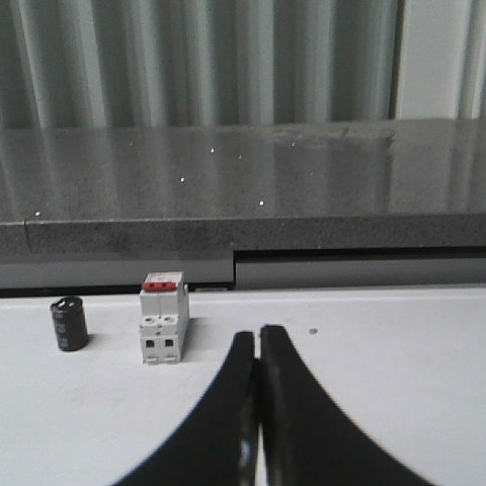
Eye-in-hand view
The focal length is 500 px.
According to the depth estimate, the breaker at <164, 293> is 18 in from the camera.
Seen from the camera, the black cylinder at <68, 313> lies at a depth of 19 in.
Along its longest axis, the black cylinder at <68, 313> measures 2 in.
